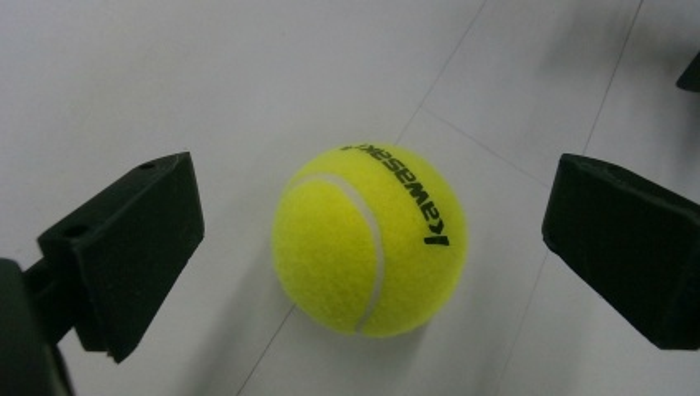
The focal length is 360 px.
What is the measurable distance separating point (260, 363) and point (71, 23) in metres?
0.179

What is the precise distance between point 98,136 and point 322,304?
12.7cm

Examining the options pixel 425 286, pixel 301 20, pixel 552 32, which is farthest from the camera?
pixel 552 32

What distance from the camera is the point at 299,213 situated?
10.4 centimetres

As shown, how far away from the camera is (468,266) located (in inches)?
6.56

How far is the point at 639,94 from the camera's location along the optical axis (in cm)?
22.8

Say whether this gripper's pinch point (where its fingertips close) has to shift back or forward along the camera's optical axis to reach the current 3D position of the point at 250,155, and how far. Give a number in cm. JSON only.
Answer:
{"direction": "forward", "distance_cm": 5.7}

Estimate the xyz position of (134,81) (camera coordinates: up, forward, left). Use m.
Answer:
(0.054, 0.166, 0.100)

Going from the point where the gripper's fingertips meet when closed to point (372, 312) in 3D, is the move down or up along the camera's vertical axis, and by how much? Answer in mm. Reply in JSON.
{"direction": "down", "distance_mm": 37}

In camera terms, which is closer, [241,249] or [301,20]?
[241,249]

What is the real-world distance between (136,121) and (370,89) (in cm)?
11.3

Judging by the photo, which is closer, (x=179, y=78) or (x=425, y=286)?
(x=425, y=286)

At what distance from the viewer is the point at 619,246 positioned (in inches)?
2.72

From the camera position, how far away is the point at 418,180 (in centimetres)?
10.5

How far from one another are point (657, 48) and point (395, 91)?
0.664ft

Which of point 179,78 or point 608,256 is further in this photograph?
point 179,78

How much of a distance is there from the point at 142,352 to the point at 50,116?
10.8 cm

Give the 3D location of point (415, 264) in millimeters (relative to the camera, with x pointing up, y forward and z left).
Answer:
(-18, 98, -18)

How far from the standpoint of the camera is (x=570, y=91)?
0.713 feet

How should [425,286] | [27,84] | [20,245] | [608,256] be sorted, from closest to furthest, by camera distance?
[608,256] < [425,286] < [20,245] < [27,84]

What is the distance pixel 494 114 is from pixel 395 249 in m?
0.138

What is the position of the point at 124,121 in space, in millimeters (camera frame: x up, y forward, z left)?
(34, 158, 100)

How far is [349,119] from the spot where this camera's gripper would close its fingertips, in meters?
0.081

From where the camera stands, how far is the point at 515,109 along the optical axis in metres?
0.204

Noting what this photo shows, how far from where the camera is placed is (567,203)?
81 mm

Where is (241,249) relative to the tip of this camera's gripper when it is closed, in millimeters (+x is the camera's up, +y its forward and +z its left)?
(-26, 42, 50)

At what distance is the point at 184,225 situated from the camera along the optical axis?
0.273 feet
